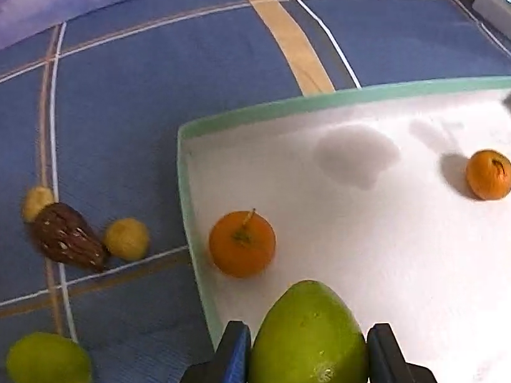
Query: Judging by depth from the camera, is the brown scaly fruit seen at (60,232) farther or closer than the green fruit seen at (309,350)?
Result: farther
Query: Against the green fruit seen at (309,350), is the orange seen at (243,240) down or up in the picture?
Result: up
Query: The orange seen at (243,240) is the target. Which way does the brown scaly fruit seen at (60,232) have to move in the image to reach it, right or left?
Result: right
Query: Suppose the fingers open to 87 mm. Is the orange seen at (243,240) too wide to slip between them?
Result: no
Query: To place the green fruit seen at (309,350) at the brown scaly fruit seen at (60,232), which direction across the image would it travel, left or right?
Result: left
